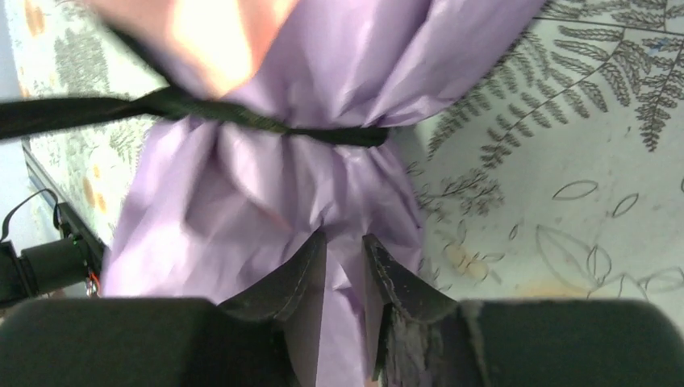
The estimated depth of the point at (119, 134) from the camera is 32.7 centimeters.
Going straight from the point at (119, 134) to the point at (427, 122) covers 31.3 centimeters.
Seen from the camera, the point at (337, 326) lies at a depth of 14.1 centimeters.
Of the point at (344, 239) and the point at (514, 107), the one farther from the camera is the point at (344, 239).
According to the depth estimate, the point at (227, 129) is 12.1 centimeters from the camera.
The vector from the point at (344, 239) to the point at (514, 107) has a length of 7.7 centimeters.
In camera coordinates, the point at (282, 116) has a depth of 11.7 centimeters.
